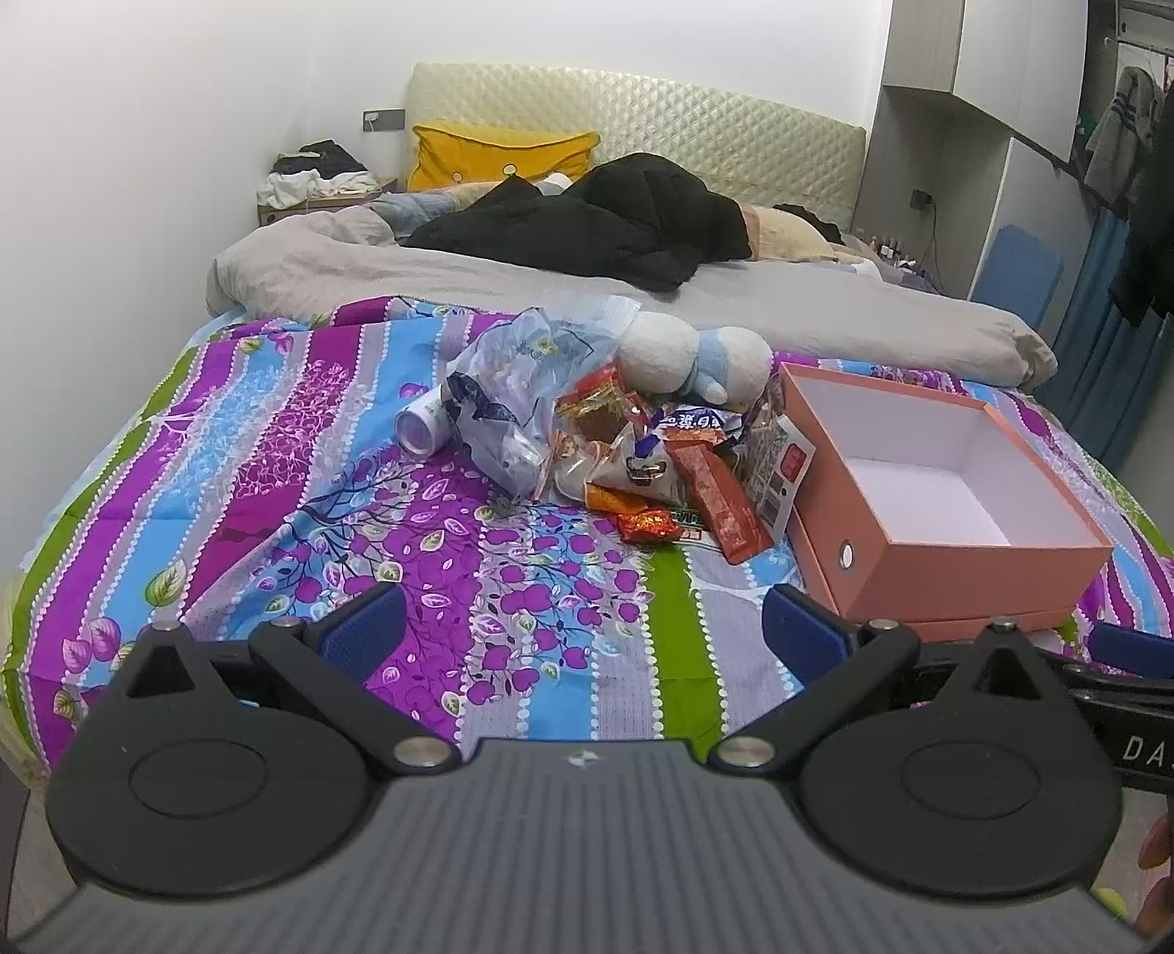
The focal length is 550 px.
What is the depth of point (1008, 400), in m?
0.910
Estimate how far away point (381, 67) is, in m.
1.626
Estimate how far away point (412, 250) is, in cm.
90.9
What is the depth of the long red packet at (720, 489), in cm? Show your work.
Real span ≈ 5.5 cm
Edges: (691, 506), (738, 479)
Span in the image = √((738 − 691)² + (506 − 479)²) = 54 px
Depth = focal length × real span ÷ span in the image = 550 × 5.5 ÷ 54 = 56.0 cm
